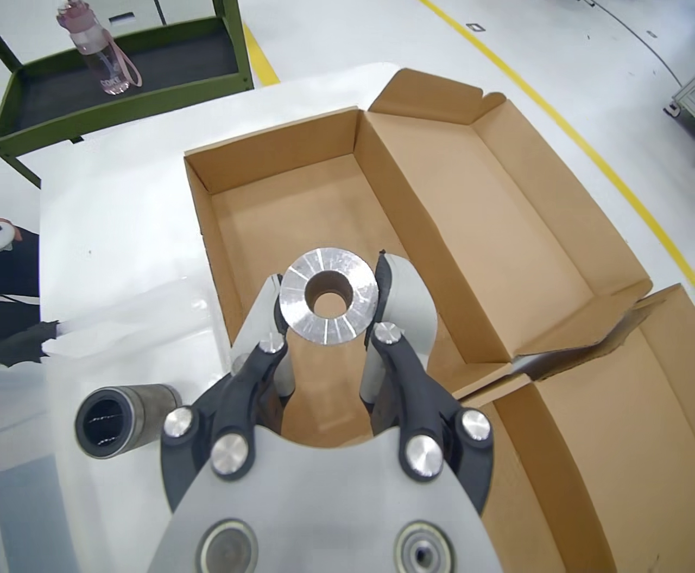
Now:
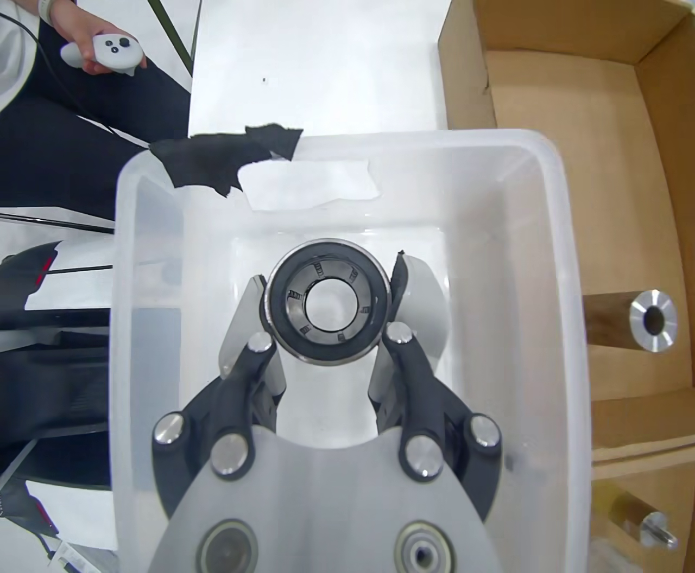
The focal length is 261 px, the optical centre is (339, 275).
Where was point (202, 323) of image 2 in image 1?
[70, 450]
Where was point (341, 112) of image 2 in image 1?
[149, 258]
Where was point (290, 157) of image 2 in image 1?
[59, 335]
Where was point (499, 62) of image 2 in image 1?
[256, 189]
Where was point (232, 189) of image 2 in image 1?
[42, 358]
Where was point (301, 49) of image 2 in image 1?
[115, 220]
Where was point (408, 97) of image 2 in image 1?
[196, 233]
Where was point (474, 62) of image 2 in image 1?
[201, 218]
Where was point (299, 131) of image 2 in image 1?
[59, 320]
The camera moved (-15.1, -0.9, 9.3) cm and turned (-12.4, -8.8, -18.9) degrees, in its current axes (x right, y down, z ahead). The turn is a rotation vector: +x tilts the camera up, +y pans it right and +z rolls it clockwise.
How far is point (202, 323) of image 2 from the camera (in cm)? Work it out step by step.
Same point in image 1: (70, 450)
Lens distortion: too large to triangulate
Depth ≈ 20.0 cm
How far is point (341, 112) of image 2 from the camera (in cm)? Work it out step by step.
Same point in image 1: (149, 258)
Lens distortion: small
With the camera's turn undone = (149, 258) rotated by (12.4, 8.8, 18.9) degrees = (219, 151)
Disparity in x = 219 − 341 = -122 px
Pixels from centre = 219 − 339 = -120 px
Depth = (focal length × move right − pixels from centre × move ahead) / disparity = (261 × (-15.1) − (-120) × 9.3) / (-122) = (-3941.1 − (-1116)) / (-122) = -2825.1 / (-122) = 23.2 cm
